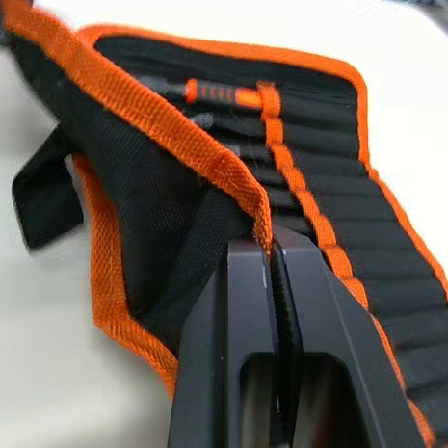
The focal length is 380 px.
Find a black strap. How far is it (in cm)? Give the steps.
Position in the image: (48, 209)
Edge pixels: (42, 145), (51, 241)
Apparent size = √((51 − 42)² + (241 − 145)²) = 96 px
Physical size ≈ 3.6 cm
Depth = focal length × physical size / apparent size = 380 × 3.6 / 96 = 14.2 cm
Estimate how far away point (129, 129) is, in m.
0.117
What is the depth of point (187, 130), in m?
0.116
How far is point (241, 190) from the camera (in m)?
0.112
